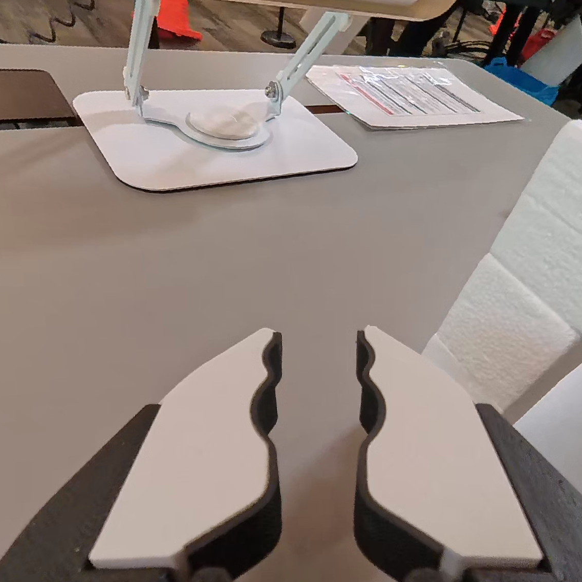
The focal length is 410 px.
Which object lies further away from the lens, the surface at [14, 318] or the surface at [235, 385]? surface at [14, 318]
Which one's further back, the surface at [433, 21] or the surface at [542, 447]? surface at [433, 21]
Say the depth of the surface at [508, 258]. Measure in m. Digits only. 0.154
